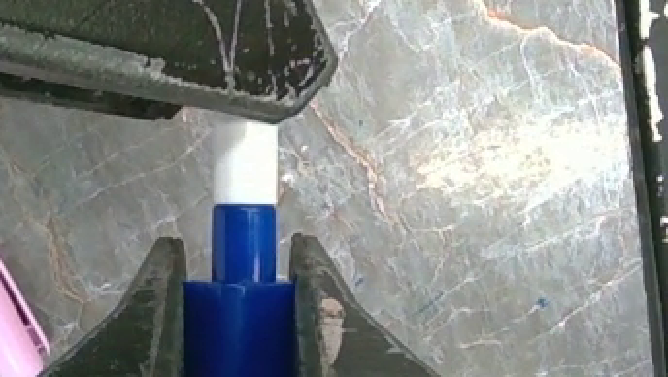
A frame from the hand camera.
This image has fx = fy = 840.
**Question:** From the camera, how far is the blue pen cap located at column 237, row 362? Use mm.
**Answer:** It's roughly 109 mm from the lens.

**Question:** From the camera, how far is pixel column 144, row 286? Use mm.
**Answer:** It's roughly 114 mm from the lens.

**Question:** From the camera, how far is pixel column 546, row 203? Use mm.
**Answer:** It's roughly 279 mm from the lens.

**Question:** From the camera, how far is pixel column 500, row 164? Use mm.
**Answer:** It's roughly 276 mm from the lens.

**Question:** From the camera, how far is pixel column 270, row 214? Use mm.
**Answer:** It's roughly 115 mm from the lens.

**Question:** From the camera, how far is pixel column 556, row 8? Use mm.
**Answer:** It's roughly 266 mm from the lens.

